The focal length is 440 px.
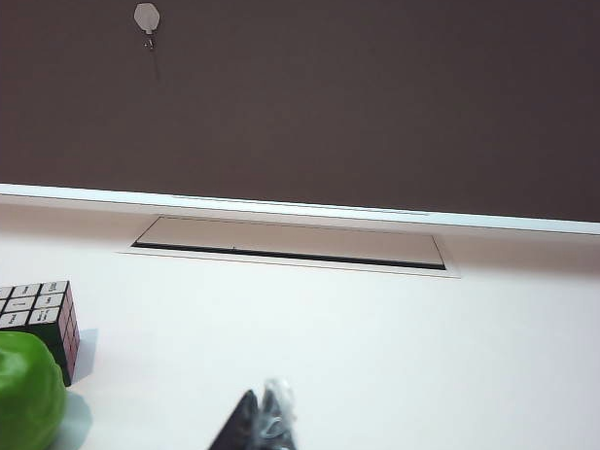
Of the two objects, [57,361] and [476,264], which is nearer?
[57,361]

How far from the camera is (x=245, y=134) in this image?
0.587m

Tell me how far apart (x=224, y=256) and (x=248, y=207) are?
14.3 cm

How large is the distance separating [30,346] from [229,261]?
0.254 m

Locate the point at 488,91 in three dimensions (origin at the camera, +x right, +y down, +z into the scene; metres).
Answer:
(0.230, -0.163, 0.541)

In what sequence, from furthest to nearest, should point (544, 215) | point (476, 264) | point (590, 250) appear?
point (544, 215) > point (590, 250) > point (476, 264)

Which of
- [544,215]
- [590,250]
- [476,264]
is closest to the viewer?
[476,264]

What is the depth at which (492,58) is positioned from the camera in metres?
0.524

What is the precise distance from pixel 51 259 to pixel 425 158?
467mm

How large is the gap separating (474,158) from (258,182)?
28.9 cm

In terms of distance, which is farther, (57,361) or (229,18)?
(229,18)

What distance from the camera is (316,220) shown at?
0.623 m

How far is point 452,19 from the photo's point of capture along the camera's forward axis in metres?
0.510

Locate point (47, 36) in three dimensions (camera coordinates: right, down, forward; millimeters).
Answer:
(-314, -234, 554)

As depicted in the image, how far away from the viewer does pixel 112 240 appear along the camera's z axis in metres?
0.544

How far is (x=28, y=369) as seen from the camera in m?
0.248

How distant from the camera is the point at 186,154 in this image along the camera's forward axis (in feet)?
1.987

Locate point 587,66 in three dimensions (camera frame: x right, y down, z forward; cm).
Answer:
(33.9, -18.7, 52.0)

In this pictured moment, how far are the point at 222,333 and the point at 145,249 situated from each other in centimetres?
19.2

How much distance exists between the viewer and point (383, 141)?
577 mm

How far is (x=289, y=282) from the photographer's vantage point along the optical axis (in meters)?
0.467

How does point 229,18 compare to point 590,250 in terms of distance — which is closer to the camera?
point 229,18

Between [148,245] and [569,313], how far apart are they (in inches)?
18.17
